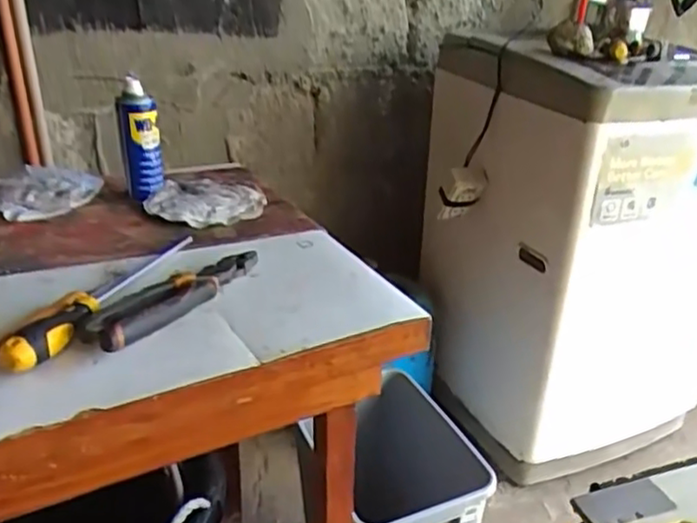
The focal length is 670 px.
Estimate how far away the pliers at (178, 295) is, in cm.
70.0
